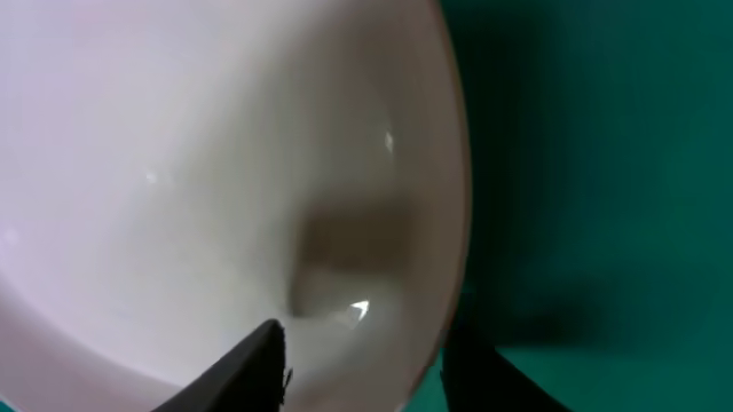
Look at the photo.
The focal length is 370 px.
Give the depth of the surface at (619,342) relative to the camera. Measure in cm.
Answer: 8.9 centimeters
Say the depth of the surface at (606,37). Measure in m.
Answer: 0.070 meters
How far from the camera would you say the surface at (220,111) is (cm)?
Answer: 9.1 centimeters
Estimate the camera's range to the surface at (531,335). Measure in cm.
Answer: 9.4 centimeters
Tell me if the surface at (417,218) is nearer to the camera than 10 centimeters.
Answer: yes
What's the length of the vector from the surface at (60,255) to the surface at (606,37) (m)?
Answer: 0.163 meters
